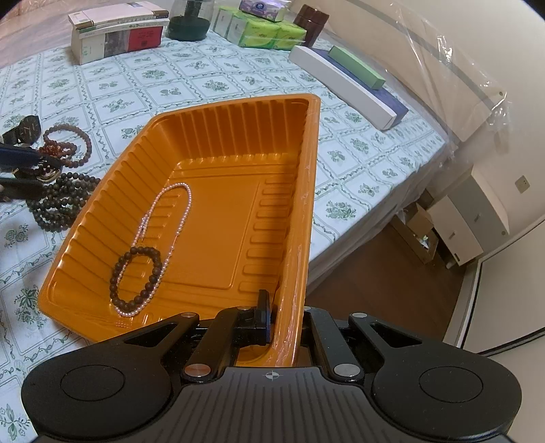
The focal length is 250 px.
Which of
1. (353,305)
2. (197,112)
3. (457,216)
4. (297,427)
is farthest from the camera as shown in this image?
(457,216)

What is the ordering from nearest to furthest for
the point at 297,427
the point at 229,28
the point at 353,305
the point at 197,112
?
1. the point at 297,427
2. the point at 197,112
3. the point at 229,28
4. the point at 353,305

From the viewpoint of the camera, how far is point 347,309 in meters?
0.90

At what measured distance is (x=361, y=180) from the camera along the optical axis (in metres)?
0.42

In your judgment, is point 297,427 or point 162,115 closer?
point 297,427

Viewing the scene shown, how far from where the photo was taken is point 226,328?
7.9 cm

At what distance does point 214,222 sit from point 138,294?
94 millimetres

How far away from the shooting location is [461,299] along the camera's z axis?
1.12 metres

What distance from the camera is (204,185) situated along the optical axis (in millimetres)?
261

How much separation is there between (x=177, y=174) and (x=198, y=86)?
246 millimetres

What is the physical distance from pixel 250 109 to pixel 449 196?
1.27 metres

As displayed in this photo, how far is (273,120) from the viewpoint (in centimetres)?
23.3

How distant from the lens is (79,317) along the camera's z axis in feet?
0.40

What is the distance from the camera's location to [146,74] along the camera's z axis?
0.38 meters

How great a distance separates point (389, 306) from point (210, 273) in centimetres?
98.5

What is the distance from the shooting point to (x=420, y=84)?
3.583 ft

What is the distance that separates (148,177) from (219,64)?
0.39 m

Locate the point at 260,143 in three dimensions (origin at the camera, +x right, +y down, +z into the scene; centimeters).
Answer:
(-1.2, -9.7, 25.4)

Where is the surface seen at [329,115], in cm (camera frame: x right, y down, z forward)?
(12.9, -27.1, 51.6)

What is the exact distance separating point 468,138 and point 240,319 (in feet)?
5.28

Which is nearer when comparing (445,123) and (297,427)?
(297,427)

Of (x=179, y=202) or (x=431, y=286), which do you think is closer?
(x=179, y=202)

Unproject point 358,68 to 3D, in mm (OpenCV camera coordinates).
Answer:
(259, -505, 613)
